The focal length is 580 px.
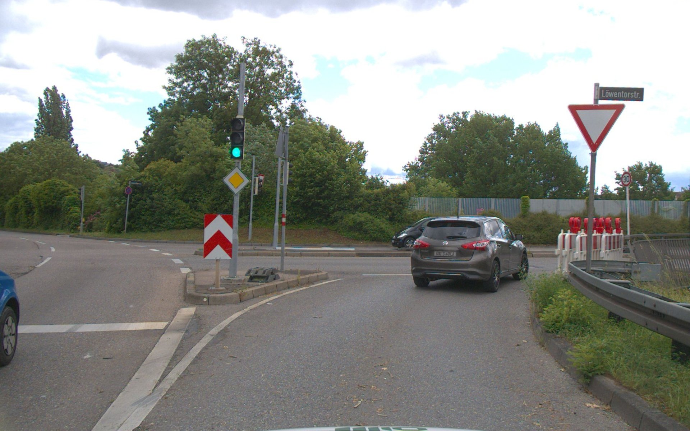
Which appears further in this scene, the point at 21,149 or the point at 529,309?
the point at 21,149

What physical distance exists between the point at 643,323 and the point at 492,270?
5.68m

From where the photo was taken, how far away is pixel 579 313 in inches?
272

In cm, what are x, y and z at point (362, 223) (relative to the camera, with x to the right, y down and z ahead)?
(65, 60, 3167)

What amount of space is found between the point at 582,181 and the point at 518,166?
633 cm

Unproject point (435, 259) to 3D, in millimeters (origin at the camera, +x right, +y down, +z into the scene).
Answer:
(1694, 909, 11638)

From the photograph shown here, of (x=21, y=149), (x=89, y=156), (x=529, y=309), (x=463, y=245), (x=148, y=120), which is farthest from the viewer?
(x=21, y=149)

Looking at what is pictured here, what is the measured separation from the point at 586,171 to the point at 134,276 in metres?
51.8

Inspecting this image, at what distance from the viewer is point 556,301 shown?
328 inches

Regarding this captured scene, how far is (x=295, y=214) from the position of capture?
3287 cm

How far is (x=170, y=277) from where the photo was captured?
1329cm

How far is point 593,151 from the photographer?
30.3 ft

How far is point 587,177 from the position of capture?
176 ft

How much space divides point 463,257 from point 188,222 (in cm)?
2388

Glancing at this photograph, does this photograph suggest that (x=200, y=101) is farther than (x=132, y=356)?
Yes

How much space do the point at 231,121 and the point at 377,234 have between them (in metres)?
21.5

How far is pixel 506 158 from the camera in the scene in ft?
182

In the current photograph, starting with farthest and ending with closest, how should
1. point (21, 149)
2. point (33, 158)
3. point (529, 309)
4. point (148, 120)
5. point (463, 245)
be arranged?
point (21, 149) → point (33, 158) → point (148, 120) → point (463, 245) → point (529, 309)

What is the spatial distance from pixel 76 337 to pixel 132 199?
28.1 meters

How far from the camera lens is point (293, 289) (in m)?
11.7

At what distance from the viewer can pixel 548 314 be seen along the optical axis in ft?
23.5

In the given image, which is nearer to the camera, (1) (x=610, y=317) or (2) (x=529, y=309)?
(1) (x=610, y=317)

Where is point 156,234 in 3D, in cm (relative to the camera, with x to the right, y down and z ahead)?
(-1072, 120, 3200)
